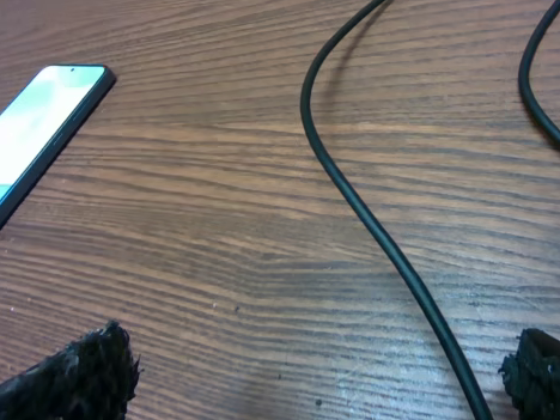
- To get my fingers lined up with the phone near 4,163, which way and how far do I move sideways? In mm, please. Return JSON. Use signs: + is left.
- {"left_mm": 204}
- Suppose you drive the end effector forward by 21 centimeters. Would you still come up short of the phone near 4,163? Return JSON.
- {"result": false}
